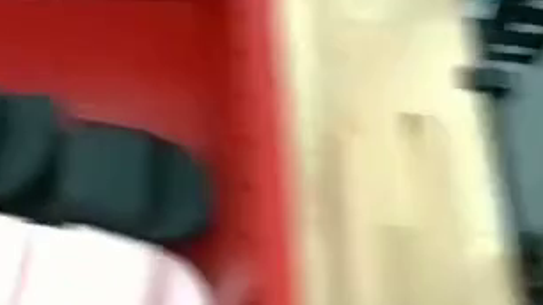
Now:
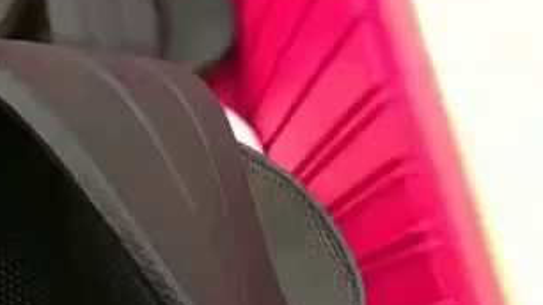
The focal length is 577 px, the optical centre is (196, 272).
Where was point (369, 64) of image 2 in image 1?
[253, 268]
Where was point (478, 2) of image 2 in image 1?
[439, 229]
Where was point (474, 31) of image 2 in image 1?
[430, 252]
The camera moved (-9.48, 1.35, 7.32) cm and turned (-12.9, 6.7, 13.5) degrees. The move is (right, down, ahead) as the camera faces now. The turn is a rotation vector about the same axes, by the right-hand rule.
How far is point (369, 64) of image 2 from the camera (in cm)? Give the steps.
Same point in image 1: (253, 268)
Lens distortion: small
With the camera's turn undone = (253, 268) rotated by (12.9, -6.7, -13.5) degrees = (168, 131)
Disparity in x = 168 - 369 = -201 px
Pixels from centre = 168 - 196 = -28 px
Depth = (focal length * move right - pixels from centre * move ahead) / disparity = (577 * (-9.48) - (-28) * 7.32) / (-201) = (-5469.96 - (-204.96)) / (-201) = -5265 / (-201) = 26.2 cm
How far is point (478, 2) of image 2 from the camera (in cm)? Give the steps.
Same point in image 1: (439, 229)
Lens distortion: small
With the camera's turn undone = (439, 229) rotated by (12.9, -6.7, -13.5) degrees = (342, 50)
Disparity in x = 342 - 478 = -136 px
Pixels from centre = 342 - 196 = 146 px
Depth = (focal length * move right - pixels from centre * move ahead) / disparity = (577 * (-9.48) - 146 * 7.32) / (-136) = (-5469.96 - 1068.72) / (-136) = -6538.68 / (-136) = 48.1 cm
